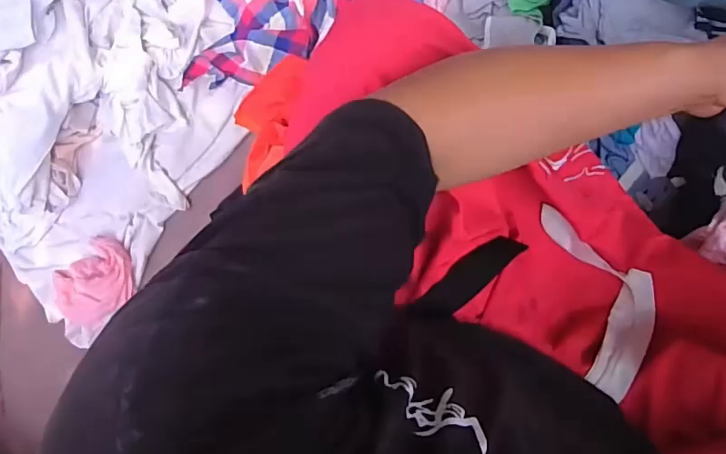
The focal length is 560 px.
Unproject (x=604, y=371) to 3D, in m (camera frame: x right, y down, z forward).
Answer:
(0.222, 0.147, 0.485)

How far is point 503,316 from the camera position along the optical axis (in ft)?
1.64

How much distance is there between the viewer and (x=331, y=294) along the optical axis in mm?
273

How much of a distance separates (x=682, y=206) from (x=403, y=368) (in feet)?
1.99

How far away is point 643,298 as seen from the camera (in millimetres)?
556

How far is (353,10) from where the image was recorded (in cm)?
46.4

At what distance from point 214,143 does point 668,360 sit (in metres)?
0.89

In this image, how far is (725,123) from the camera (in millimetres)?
390

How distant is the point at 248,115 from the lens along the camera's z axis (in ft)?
3.28

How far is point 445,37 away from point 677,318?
375 mm

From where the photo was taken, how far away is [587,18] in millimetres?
744

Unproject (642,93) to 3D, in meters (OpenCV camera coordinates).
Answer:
(0.195, -0.084, 0.346)

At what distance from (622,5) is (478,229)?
46.4 centimetres

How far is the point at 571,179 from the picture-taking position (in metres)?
0.58

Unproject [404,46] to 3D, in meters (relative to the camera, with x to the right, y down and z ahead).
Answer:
(0.034, -0.144, 0.430)

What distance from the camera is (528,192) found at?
0.57 m
